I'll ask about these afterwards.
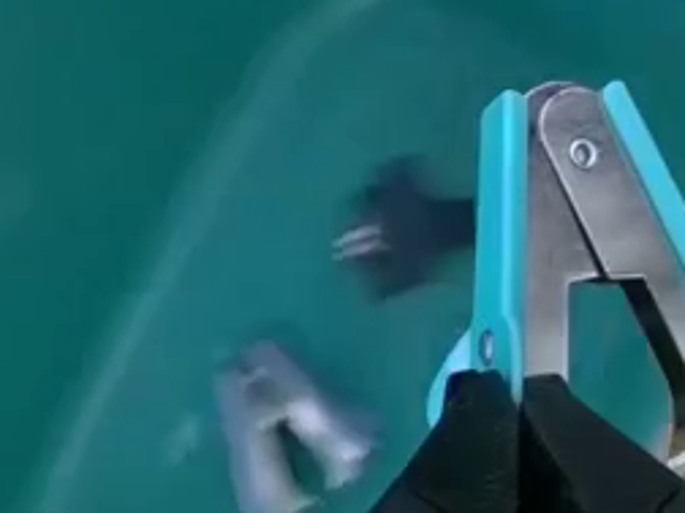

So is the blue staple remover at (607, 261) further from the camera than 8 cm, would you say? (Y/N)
Y

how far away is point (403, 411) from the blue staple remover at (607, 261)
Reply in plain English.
The blue staple remover at (607, 261) and point (403, 411) sit about 17.3 cm from each other.

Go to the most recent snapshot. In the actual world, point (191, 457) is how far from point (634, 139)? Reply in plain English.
Going straight from point (191, 457) to point (634, 139) covers 22.0 cm.

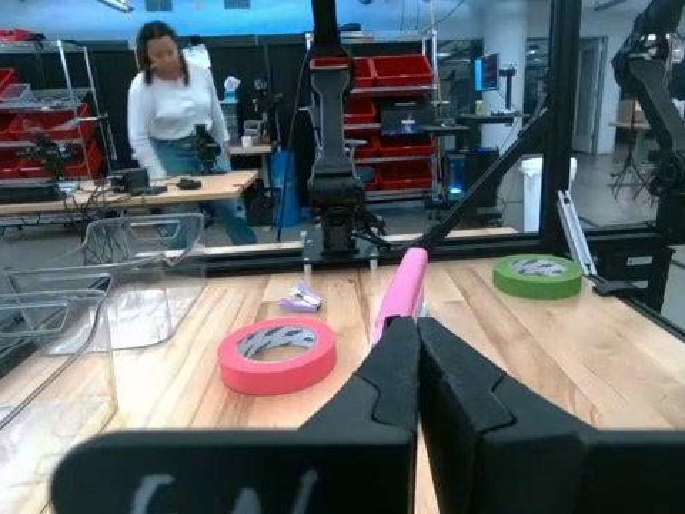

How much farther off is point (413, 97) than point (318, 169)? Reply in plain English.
Point (413, 97) is farther from the camera than point (318, 169) by 392.4 cm.

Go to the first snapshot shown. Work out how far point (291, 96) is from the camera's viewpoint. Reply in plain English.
Point (291, 96) lies at roughly 30.1 cm from the camera.

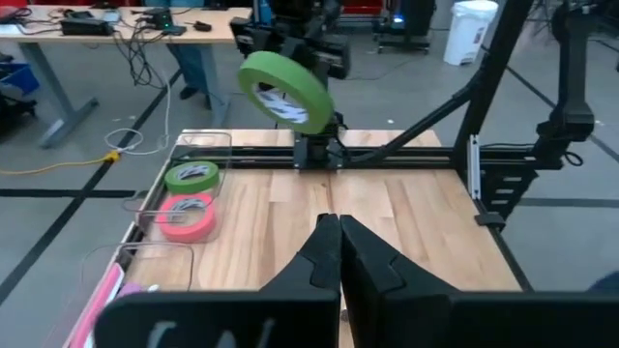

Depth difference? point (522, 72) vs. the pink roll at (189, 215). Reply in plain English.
Along the optical axis, point (522, 72) lies beyond the pink roll at (189, 215) by 282.9 cm.

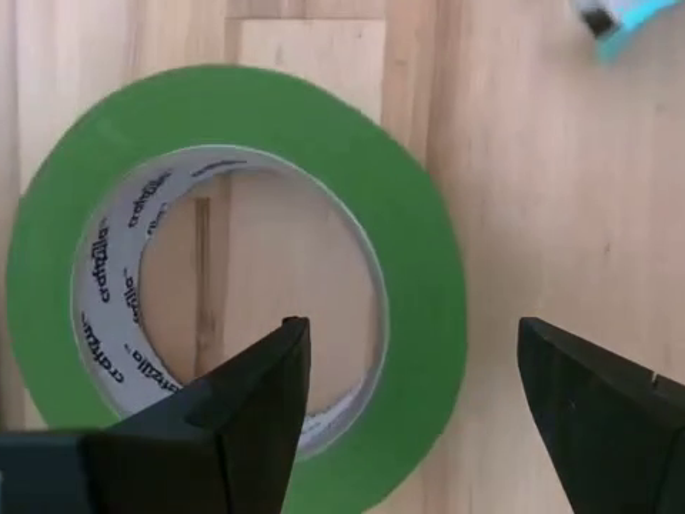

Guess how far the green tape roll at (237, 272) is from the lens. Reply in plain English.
From the viewpoint of this photo, the green tape roll at (237, 272) is 13.9 cm away.

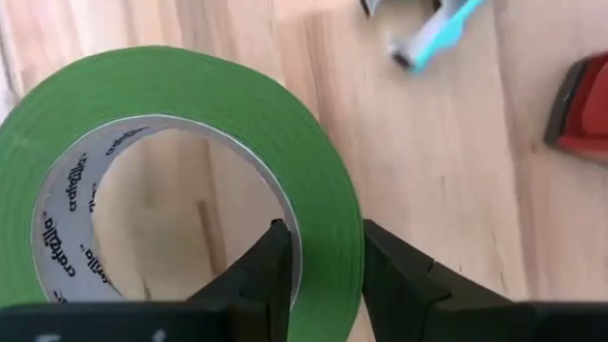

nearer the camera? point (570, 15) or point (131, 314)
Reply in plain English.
The nearer to the camera, of point (570, 15) and point (131, 314), is point (131, 314).

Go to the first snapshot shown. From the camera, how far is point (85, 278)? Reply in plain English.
The distance between the camera and point (85, 278) comes out to 29.0 cm.

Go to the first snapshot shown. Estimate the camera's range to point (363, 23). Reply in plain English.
Relative to the camera, point (363, 23) sits at a depth of 29.5 cm.

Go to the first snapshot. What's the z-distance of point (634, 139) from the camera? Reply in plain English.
The range from the camera to point (634, 139) is 12.6 cm.

